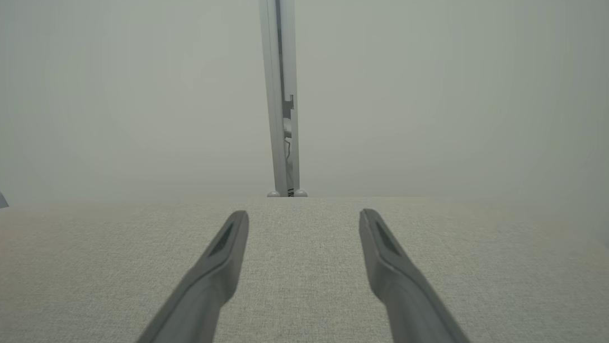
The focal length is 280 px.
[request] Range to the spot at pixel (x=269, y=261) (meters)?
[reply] It's 0.298 meters away.
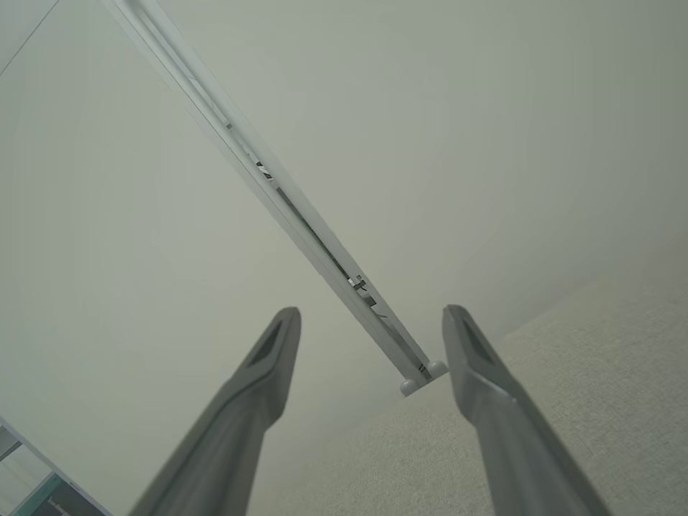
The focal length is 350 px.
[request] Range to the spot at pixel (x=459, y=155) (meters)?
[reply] It's 0.620 meters away.
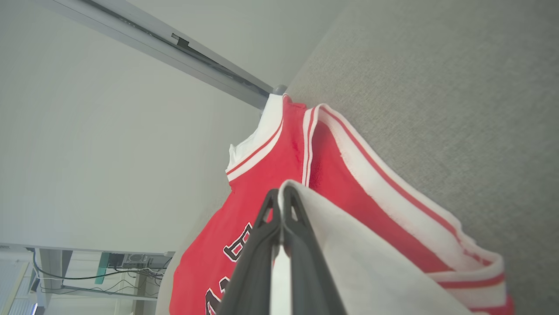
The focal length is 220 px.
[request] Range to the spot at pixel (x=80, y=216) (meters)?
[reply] It's 0.726 meters away.
